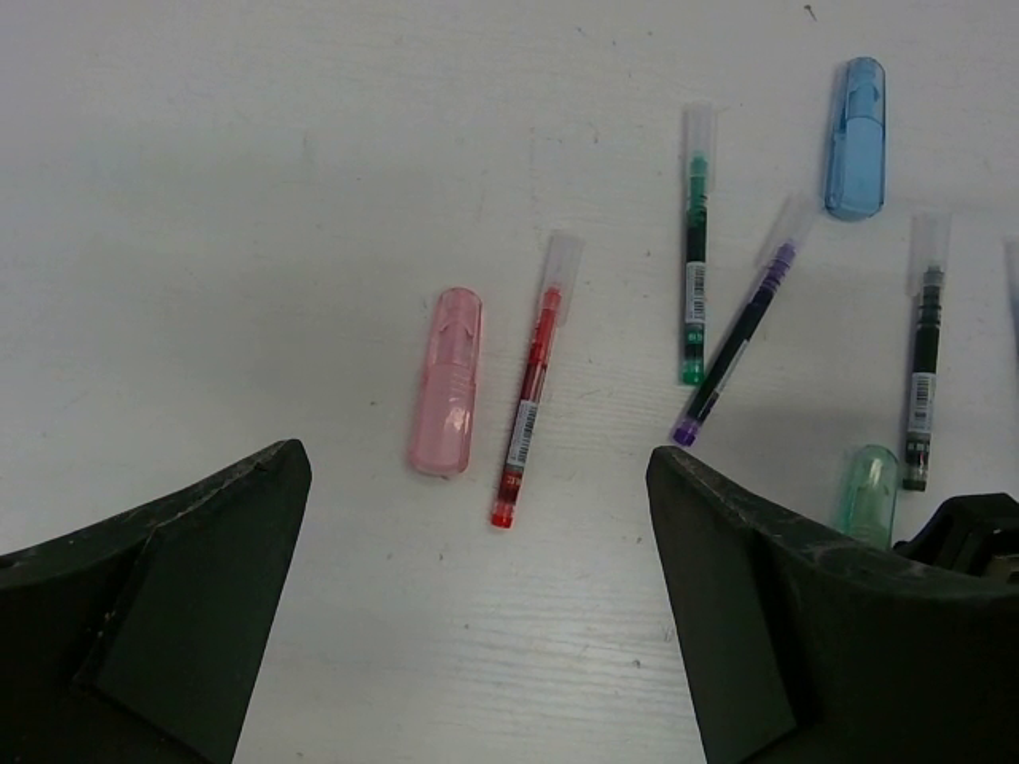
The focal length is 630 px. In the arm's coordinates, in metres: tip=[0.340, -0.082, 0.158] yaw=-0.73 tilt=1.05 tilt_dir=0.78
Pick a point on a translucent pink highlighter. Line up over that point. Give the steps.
Translucent pink highlighter: pixel (440, 444)
Going straight down, the gripper lands at: (454, 474)
Gap right in the picture ≈ -0.006 m
Gap up in the picture ≈ 0.013 m
Picture right, in the arm's axes = (cos(yaw), sin(yaw)) = (cos(-0.73), sin(-0.73)) = (0.745, -0.667)
Picture up, in the arm's axes = (-sin(yaw), cos(yaw)) = (0.667, 0.745)
Move = gap right × picture right + gap up × picture up = -0.006 × (0.745, -0.667) + 0.013 × (0.667, 0.745) = (0.004, 0.014) m
Goal = tip + move = (0.340, -0.082) + (0.004, 0.014) = (0.344, -0.068) m
Distance to move = √(0.004² + 0.014²) = 0.015 m
Lined up before the move (within 0.02 m)? 0.015 < 0.02, so yes
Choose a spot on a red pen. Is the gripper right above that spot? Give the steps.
Red pen: pixel (564, 247)
Going straight down, the gripper lands at: (454, 474)
Gap right in the picture ≈ 0.051 m
Gap up in the picture ≈ 0.108 m
Picture right, in the arm's axes = (cos(yaw), sin(yaw)) = (cos(-0.73), sin(-0.73)) = (0.745, -0.667)
Picture up, in the arm's axes = (-sin(yaw), cos(yaw)) = (0.667, 0.745)
Move = gap right × picture right + gap up × picture up = 0.051 × (0.745, -0.667) + 0.108 × (0.667, 0.745) = (0.110, 0.046) m
Goal = tip + move = (0.340, -0.082) + (0.110, 0.046) = (0.450, -0.036) m
Distance to move = √(0.110² + 0.046²) = 0.119 m
Lined up (within 0.02 m)? 0.119 ≥ 0.02, so no
